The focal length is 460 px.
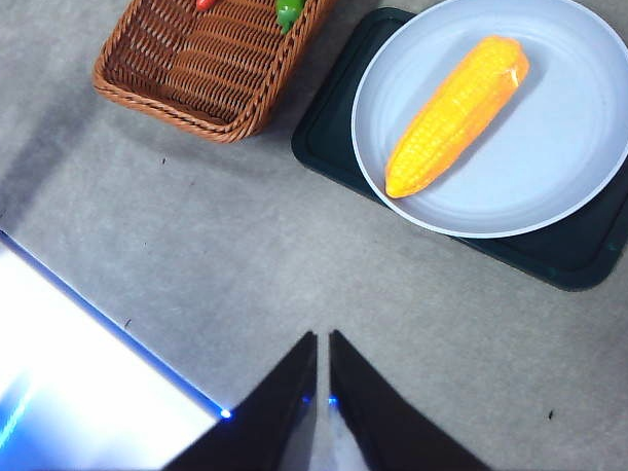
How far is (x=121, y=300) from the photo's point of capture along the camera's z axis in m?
0.44

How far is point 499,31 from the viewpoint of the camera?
0.38m

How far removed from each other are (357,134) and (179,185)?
18.6 centimetres

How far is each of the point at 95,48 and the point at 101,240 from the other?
23.9cm

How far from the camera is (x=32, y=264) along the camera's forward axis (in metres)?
0.48

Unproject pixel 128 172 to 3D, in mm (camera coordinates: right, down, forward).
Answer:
(-188, -64, 476)

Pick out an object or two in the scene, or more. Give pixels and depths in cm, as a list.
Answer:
- corn (456, 115): 32.5 cm
- basket (178, 85): 47.2 cm
- black tray (560, 260): 31.9 cm
- light-blue plate (590, 122): 33.2 cm

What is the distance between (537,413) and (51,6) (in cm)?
69.4

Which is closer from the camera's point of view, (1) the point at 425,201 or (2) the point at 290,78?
(1) the point at 425,201

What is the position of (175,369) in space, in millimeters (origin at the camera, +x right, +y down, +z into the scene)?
(-118, 114, 398)

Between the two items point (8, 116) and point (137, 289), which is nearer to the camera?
point (137, 289)

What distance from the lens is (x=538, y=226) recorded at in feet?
1.01

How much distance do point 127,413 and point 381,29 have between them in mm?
404

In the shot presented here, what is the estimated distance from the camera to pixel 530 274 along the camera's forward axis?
32.4 cm

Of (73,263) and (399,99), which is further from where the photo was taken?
(73,263)

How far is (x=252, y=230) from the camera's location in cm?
41.0

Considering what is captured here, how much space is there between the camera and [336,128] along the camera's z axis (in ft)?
1.34

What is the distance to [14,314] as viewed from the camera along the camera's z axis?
47.0 centimetres
